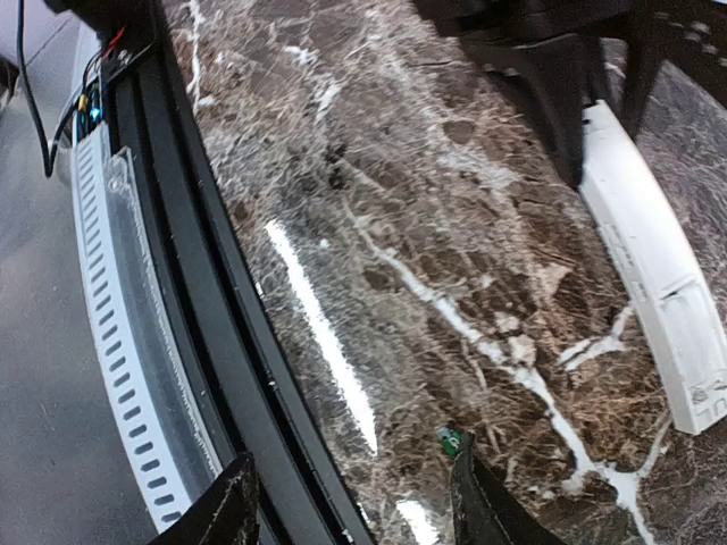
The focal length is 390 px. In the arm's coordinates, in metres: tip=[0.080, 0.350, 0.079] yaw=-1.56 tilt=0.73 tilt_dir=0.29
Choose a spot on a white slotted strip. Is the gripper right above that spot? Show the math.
White slotted strip: pixel (124, 341)
Going straight down, the gripper lands at: (394, 431)
Gap right in the picture: about -0.162 m
Gap up in the picture: about 0.040 m
Picture right, in the arm's axes = (cos(yaw), sin(yaw)) = (cos(-1.56), sin(-1.56)) = (0.011, -1.000)
Picture up, in the arm's axes = (-sin(yaw), cos(yaw)) = (1.000, 0.011)
Move = gap right * picture right + gap up * picture up = -0.162 * (0.011, -1.000) + 0.040 * (1.000, 0.011) = (0.038, 0.162) m
Goal = tip + move = (0.080, 0.350) + (0.038, 0.162) = (0.118, 0.512) m
Length of the move = sqrt(0.038^2 + 0.162^2) = 0.166 m
Lined up (within 0.02 m)? 0.166 >= 0.02, so no
